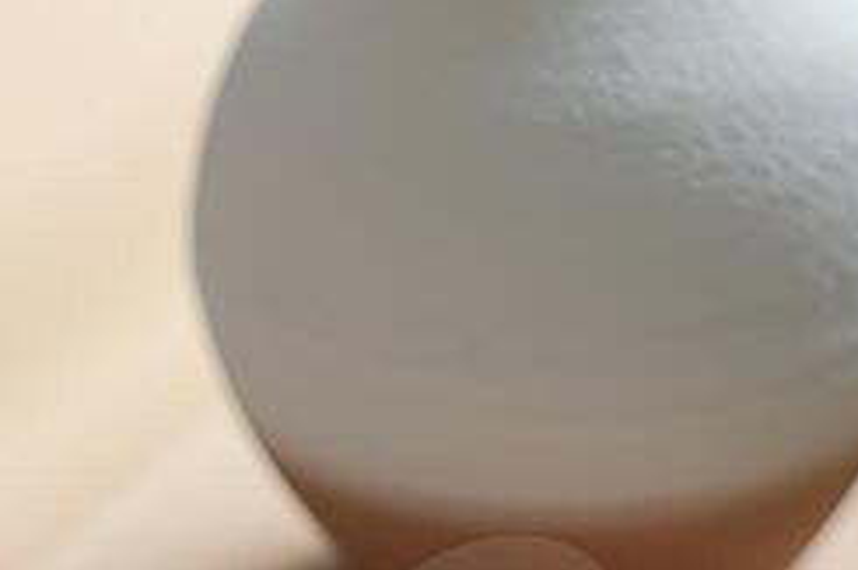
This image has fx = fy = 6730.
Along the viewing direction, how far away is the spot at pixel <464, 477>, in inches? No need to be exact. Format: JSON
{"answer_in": 22}
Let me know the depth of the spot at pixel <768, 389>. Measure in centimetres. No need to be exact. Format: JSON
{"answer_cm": 57}
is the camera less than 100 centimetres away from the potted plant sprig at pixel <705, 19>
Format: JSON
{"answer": true}
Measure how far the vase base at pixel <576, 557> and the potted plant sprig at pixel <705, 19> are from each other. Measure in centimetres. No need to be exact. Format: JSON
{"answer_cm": 5}
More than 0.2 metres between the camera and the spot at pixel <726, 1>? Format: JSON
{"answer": true}
